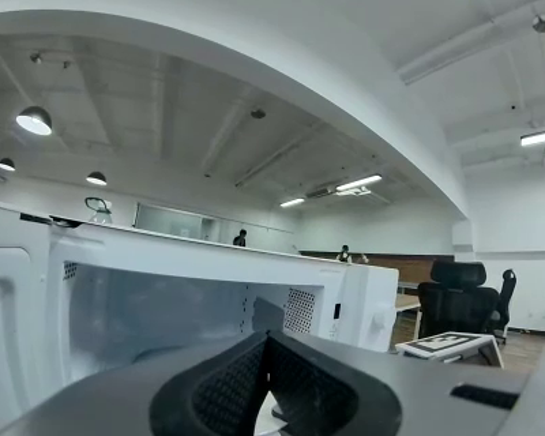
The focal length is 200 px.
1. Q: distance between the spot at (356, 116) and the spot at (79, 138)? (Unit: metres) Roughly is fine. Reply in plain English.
approx 6.3 m
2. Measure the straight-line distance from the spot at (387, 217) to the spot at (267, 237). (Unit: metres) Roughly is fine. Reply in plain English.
It's about 3.3 m.
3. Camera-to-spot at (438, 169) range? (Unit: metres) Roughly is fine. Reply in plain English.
Roughly 2.4 m.
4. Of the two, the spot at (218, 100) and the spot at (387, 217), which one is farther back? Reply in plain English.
The spot at (387, 217), I'd say.
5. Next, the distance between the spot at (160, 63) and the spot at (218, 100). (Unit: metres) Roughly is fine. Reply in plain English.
I get 1.1 m.
